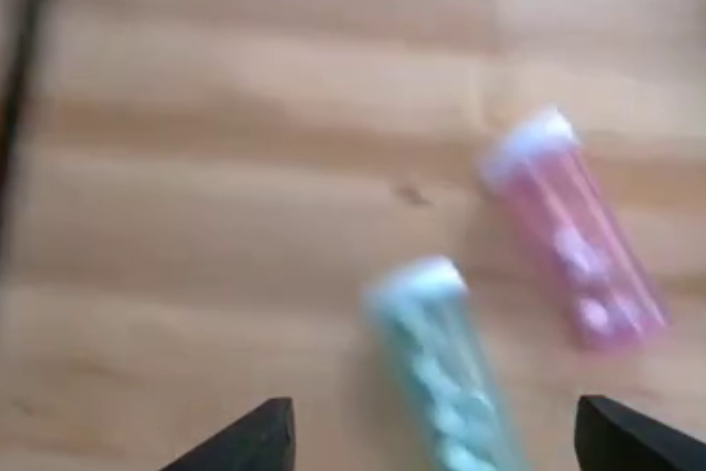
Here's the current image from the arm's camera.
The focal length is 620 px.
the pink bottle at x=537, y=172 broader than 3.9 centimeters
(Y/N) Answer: N
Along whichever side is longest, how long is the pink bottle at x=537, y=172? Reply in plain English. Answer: Along its longest axis, the pink bottle at x=537, y=172 measures 7.2 centimeters.
